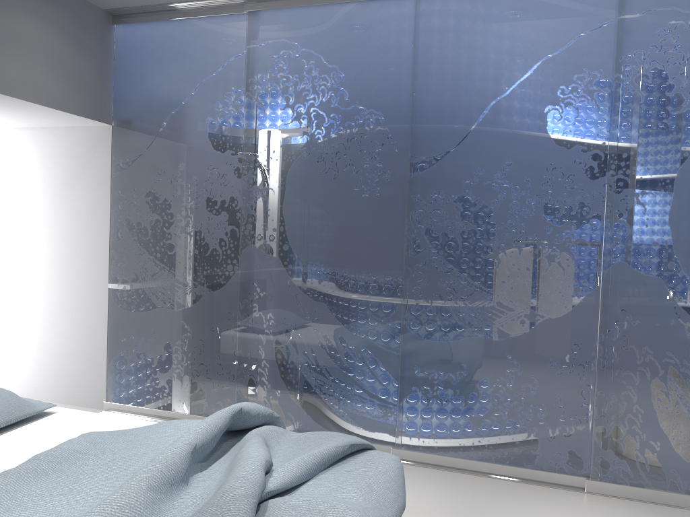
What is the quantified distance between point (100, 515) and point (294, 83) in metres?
2.71

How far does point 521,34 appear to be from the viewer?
10.5ft

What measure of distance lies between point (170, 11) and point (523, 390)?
3234mm

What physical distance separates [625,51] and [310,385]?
2529 mm

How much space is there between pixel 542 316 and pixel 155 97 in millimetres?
2815

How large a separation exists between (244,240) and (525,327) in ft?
5.83

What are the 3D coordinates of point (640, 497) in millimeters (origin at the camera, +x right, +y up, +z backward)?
(1507, -1222, -3048)

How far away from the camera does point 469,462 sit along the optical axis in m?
3.34

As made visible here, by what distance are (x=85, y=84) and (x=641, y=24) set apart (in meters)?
3.29

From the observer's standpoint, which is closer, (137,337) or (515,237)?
(515,237)

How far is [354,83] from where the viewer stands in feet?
11.6

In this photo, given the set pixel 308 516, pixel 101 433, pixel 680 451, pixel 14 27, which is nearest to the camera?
pixel 308 516

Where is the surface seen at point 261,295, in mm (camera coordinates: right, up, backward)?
(-523, -231, -3754)

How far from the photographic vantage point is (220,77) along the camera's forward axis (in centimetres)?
383

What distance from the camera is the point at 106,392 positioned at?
13.7ft

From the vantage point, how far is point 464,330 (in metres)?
3.34

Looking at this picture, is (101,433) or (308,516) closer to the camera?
(308,516)

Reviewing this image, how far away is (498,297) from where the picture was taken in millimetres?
3274

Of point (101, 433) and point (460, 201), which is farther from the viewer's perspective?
point (460, 201)

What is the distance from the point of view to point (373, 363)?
353 cm

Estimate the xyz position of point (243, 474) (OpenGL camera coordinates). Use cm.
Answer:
(-30, -64, -176)

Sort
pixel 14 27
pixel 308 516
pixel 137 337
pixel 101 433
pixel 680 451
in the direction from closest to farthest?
pixel 308 516
pixel 101 433
pixel 680 451
pixel 14 27
pixel 137 337

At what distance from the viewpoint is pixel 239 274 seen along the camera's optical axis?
12.5ft
